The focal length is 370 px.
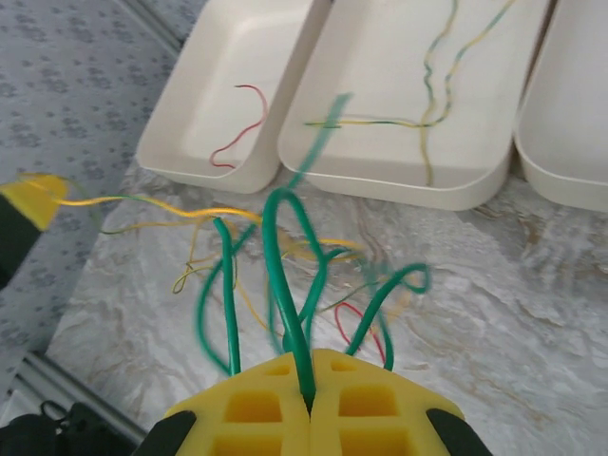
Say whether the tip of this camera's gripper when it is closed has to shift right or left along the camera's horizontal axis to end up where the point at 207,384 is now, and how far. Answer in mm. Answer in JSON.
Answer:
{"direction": "left", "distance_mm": 127}

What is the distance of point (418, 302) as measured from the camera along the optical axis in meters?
0.38

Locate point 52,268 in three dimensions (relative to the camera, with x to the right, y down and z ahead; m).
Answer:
(-0.496, 0.078, 0.722)

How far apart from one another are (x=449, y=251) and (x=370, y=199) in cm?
11.4

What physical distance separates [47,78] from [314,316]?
0.66 meters

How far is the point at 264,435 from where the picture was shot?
0.194 ft

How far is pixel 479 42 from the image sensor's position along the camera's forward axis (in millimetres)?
447

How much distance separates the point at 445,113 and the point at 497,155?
0.09 meters

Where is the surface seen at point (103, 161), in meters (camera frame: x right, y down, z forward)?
(-0.424, -0.140, 0.773)

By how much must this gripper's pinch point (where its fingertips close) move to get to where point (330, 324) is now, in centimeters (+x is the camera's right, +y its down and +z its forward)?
(2.7, 7.4, 33.0)

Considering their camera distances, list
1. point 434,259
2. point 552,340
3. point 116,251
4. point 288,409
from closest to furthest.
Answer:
1. point 288,409
2. point 552,340
3. point 434,259
4. point 116,251

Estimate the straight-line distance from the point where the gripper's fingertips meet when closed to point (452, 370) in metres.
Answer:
0.31

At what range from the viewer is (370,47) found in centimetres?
53.2

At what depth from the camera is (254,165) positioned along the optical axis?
0.49m

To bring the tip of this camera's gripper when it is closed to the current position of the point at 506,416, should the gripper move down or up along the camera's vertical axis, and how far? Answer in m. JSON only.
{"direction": "down", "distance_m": 0.126}

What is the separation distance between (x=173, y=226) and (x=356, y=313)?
0.36 metres

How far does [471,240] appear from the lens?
0.38m

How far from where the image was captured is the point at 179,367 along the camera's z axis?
51.0 cm

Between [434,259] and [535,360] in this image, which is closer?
[535,360]

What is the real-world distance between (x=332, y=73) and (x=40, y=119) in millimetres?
546

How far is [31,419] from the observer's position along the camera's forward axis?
1.471 feet

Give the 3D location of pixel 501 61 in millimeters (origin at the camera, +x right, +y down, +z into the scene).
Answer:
(226, -193, 424)

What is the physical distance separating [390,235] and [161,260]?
1.240 feet

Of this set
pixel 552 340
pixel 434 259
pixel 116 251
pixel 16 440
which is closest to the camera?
pixel 552 340

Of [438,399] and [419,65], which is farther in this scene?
[419,65]

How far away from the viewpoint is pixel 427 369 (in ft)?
1.18

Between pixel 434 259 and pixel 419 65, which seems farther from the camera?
pixel 419 65
